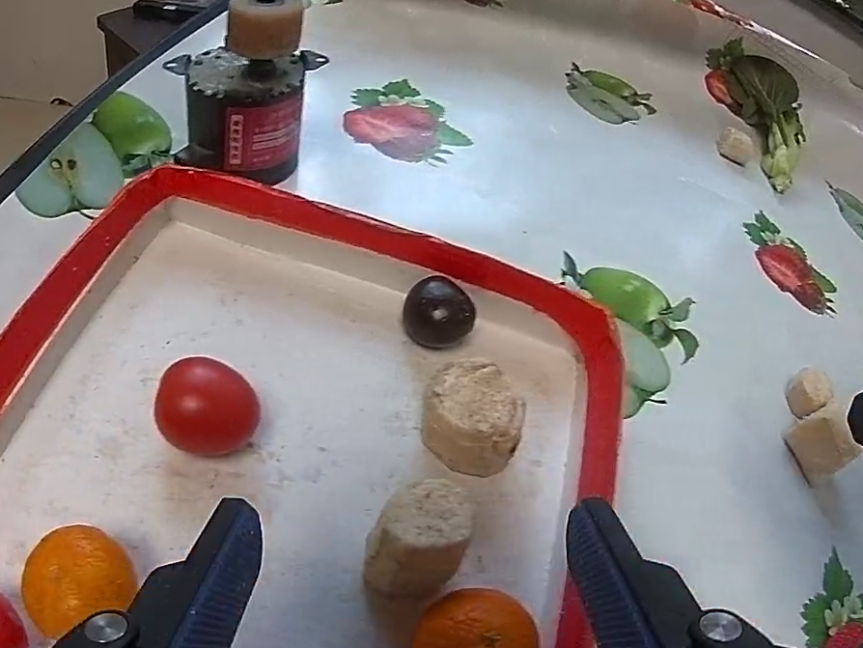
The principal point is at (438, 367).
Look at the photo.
Input: What are the camera-frame x, y, z coordinates of the dark plum, in cm? The axes are x forward, y right, z up.
Output: (22.2, 1.0, 1.5)
